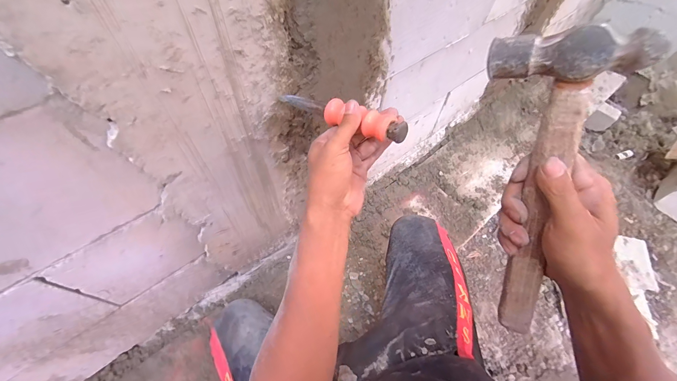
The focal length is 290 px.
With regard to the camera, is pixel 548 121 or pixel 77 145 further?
pixel 77 145

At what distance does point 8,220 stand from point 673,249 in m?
1.705

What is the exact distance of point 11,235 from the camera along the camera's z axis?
310 mm

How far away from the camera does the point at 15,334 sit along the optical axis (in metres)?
0.403

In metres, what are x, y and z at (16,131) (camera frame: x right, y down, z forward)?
(-0.286, -0.052, 0.255)

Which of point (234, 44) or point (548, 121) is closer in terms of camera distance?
point (548, 121)

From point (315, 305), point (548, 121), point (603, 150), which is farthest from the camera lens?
point (603, 150)

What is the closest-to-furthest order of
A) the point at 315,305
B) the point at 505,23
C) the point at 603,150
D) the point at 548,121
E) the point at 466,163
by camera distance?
1. the point at 548,121
2. the point at 315,305
3. the point at 505,23
4. the point at 466,163
5. the point at 603,150

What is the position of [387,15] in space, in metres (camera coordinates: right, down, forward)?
(0.080, -0.286, 0.469)

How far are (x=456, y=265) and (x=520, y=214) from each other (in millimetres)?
342

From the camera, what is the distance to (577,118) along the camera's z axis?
22.8 cm

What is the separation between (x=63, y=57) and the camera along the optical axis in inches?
9.20

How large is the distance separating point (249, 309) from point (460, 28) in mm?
799

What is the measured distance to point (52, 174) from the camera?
0.302 meters

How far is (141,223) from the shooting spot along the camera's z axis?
42.2 cm

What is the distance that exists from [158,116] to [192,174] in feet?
0.347

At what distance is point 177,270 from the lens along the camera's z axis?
574 millimetres

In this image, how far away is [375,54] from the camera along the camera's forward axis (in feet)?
1.643

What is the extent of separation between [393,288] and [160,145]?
47.1cm

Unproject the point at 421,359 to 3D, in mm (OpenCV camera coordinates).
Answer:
(135, 274, 464)

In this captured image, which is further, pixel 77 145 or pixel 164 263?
pixel 164 263

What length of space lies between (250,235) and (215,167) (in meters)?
0.257

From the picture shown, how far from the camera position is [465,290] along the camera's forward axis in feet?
1.781
